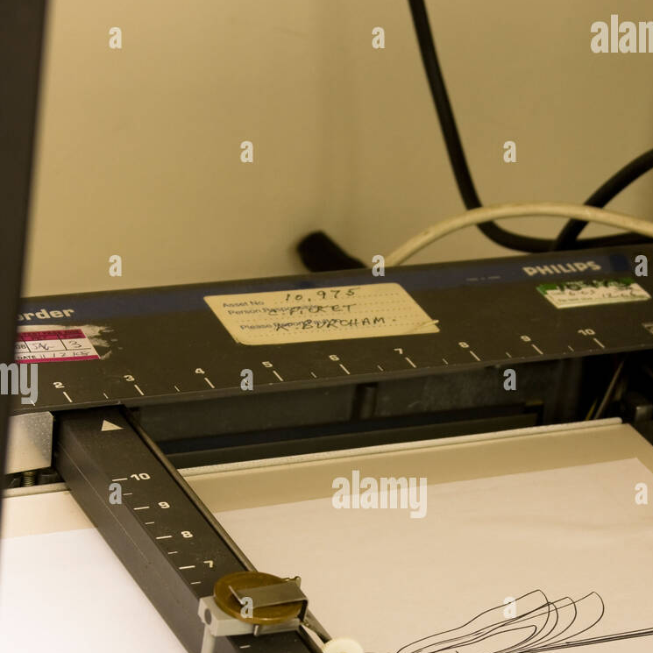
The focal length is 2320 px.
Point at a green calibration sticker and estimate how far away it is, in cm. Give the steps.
Location: (593, 292)
Edge pixels: (540, 292), (647, 291)
Apparent size = √((647 − 540)² + (292 − 291)²) = 107 px
Physical size ≈ 3.5 cm
Depth = focal length × physical size / apparent size = 2320 × 3.5 / 107 = 75.9 cm
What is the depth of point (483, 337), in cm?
71.3
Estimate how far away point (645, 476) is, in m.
0.700
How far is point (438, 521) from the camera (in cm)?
66.7
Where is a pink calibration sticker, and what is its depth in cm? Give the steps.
Location: (53, 344)
Edge pixels: (16, 342), (96, 351)
Apparent size = √((96 − 16)² + (351 − 342)²) = 81 px
Physical size ≈ 2.4 cm
Depth = focal length × physical size / apparent size = 2320 × 2.4 / 81 = 68.7 cm
